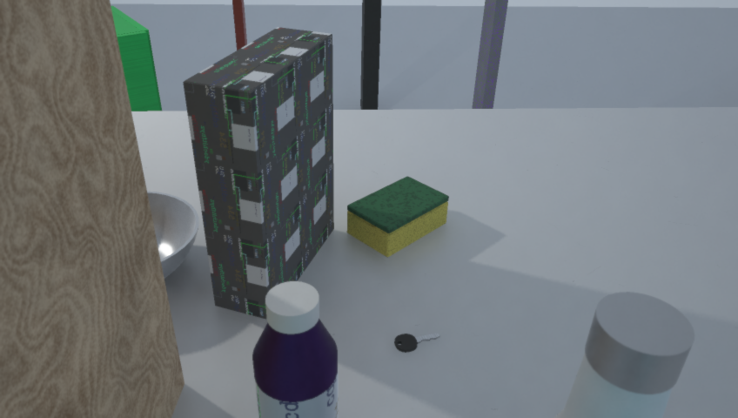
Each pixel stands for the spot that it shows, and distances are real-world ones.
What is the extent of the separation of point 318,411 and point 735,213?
1.882ft

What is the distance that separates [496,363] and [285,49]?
0.308 metres

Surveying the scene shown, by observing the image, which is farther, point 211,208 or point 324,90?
point 324,90

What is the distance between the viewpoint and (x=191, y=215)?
588 millimetres

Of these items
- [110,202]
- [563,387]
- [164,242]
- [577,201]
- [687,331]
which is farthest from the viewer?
[577,201]

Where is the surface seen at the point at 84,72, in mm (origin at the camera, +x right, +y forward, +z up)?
(-137, 293, 66)

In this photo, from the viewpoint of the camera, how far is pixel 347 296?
55.8 cm

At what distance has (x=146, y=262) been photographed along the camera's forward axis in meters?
0.380

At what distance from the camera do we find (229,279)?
1.702ft

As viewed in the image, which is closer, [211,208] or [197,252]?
[211,208]

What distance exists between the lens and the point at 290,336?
33.9 centimetres

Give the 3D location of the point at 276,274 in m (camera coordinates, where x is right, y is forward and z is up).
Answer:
(-0.079, 0.522, -0.056)

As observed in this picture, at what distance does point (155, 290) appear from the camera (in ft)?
1.303

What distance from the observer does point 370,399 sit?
0.458m

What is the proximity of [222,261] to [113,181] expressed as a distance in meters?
0.191

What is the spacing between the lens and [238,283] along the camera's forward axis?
0.517 meters

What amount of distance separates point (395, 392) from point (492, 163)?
0.405 meters
